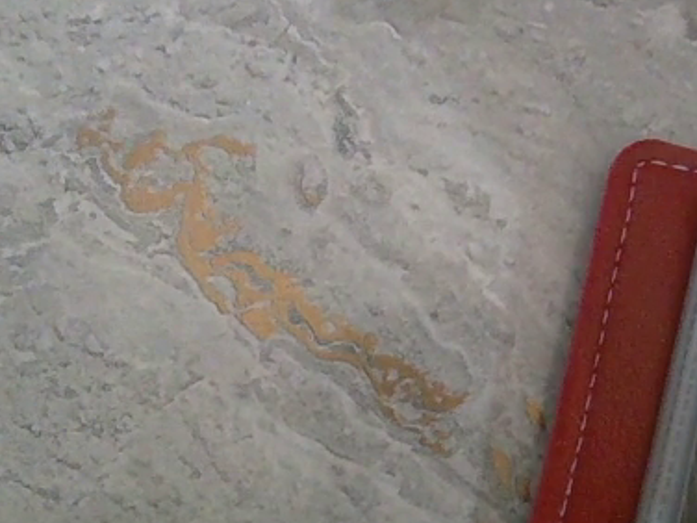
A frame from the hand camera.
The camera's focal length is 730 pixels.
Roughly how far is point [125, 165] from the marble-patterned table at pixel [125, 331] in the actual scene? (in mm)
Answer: Around 26 mm.
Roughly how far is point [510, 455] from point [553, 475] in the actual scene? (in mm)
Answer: Around 7 mm.
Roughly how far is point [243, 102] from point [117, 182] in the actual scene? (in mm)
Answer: Around 23 mm.
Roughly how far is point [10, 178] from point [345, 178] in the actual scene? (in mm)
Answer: Around 52 mm.
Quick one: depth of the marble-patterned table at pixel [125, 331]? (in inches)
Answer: The depth is 4.3 in.
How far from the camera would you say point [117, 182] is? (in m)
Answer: Roughly 0.113 m from the viewpoint.
